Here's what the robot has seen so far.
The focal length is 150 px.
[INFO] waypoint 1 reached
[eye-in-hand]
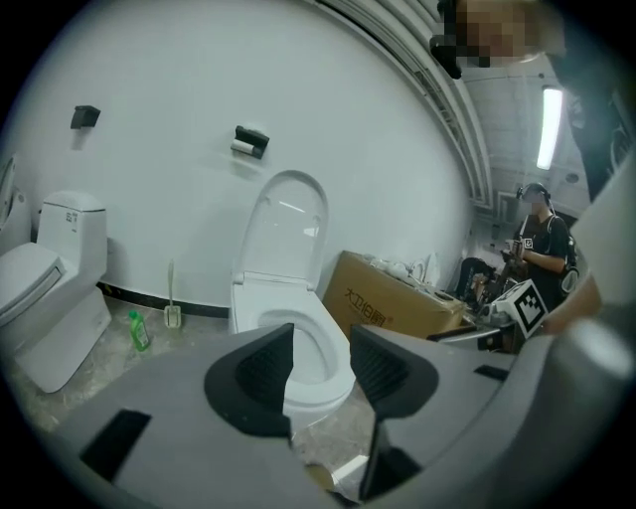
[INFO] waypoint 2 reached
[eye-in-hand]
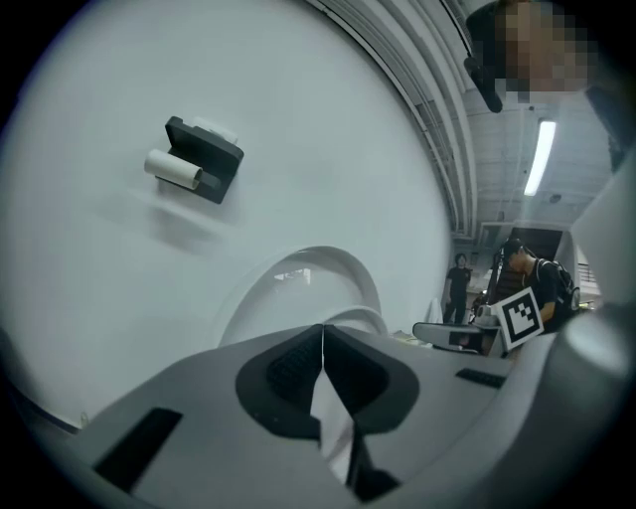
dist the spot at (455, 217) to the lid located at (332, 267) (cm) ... 334.4
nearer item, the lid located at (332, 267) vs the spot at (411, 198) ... lid located at (332, 267)
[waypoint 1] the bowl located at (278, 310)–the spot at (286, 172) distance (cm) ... 56.9
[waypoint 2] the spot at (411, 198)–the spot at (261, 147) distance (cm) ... 105.8
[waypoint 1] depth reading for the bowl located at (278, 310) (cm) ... 54.0
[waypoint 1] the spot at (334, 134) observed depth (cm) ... 81.3
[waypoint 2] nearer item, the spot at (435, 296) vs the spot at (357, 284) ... spot at (357, 284)
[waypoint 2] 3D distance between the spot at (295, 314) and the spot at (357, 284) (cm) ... 15.5
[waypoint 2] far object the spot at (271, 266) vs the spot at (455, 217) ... spot at (455, 217)
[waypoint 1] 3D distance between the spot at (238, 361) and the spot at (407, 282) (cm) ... 89.0
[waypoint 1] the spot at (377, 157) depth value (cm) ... 101.4
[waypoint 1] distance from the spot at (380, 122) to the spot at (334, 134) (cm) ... 50.0
